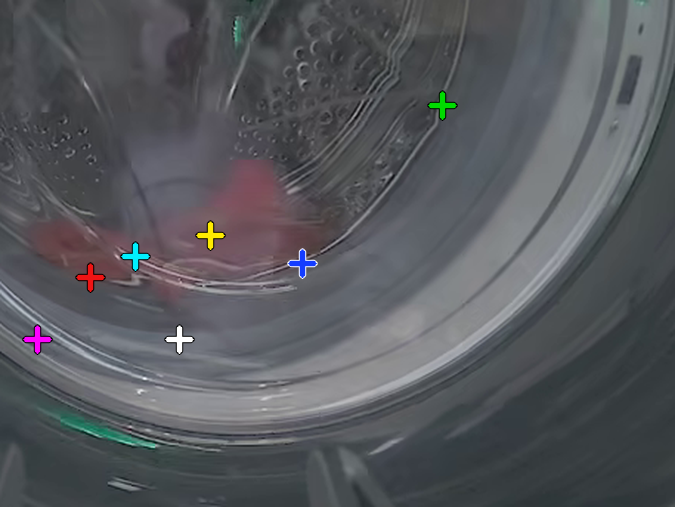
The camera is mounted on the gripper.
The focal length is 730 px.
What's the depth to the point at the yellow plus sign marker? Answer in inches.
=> Around 15.6 inches.
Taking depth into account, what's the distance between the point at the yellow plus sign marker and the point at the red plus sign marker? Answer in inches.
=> Around 2.8 inches.
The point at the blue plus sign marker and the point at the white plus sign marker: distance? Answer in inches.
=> Around 3.1 inches.
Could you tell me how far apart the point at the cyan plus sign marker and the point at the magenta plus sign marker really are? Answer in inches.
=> Around 3.3 inches.
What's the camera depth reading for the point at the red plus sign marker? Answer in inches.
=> Around 14.7 inches.
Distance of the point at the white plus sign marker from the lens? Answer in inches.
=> Around 13.9 inches.
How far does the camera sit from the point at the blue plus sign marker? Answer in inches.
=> Around 15.5 inches.
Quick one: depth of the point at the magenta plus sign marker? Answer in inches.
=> Around 12.6 inches.
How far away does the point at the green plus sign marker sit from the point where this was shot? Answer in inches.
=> Around 14.6 inches.
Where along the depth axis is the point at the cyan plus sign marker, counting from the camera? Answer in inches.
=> Around 15.2 inches.
